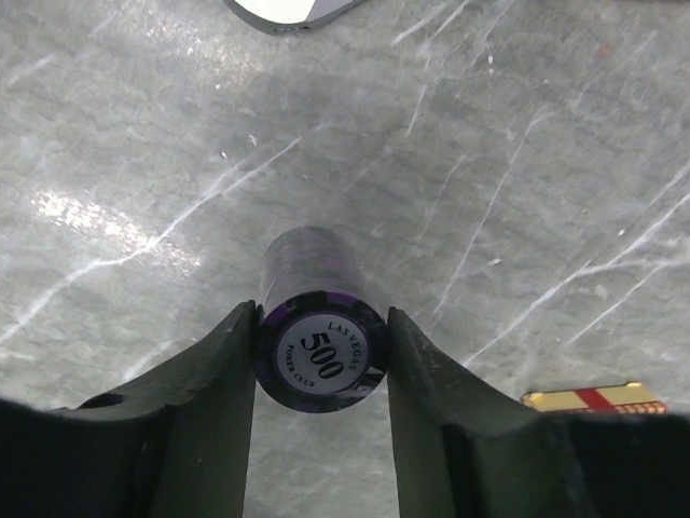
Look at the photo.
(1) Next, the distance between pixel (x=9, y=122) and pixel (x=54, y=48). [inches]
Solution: 1.2
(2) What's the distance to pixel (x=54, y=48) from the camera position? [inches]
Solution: 6.2
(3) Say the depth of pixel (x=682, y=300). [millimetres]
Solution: 230
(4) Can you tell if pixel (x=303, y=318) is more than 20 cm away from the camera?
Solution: No
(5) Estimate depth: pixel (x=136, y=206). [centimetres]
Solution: 17.6
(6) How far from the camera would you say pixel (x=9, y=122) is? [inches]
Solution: 6.3
